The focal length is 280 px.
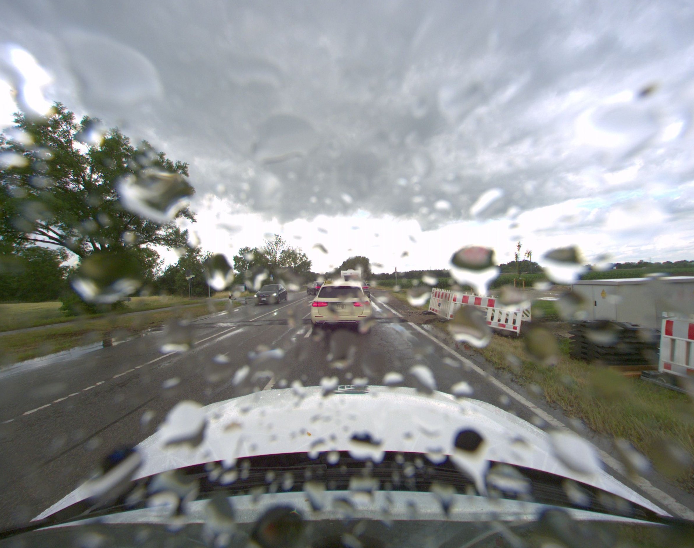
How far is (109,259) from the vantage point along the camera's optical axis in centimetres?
1784

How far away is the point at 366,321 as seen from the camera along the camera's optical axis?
25.5 feet

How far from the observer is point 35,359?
6702mm

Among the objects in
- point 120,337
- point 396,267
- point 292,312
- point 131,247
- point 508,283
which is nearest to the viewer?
point 120,337

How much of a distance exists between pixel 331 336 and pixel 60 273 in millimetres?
77576

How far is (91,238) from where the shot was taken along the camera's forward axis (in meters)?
17.7

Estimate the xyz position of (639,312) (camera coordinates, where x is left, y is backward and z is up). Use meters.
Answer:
(-9.63, -9.59, -1.25)

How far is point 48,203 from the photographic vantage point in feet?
43.4

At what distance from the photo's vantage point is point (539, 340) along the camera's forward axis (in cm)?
834

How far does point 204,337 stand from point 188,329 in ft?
7.35

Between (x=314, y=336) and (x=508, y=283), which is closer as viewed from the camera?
(x=314, y=336)

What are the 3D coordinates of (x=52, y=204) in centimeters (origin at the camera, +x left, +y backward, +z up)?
(1412, -1334, 328)

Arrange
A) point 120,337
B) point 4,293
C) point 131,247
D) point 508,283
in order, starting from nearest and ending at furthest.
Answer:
1. point 120,337
2. point 131,247
3. point 508,283
4. point 4,293

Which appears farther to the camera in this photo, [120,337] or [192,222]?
[192,222]

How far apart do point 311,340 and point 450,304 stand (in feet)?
22.8

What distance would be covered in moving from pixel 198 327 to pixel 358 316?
6.14m

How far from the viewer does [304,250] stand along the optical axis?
78170 mm

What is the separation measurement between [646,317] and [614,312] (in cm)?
87

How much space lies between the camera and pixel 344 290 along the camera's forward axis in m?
7.86

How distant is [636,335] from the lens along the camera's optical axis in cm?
574

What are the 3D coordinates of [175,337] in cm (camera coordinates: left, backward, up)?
(515, -836, -187)

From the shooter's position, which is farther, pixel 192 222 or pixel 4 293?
pixel 4 293

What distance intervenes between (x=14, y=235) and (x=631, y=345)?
24.4m
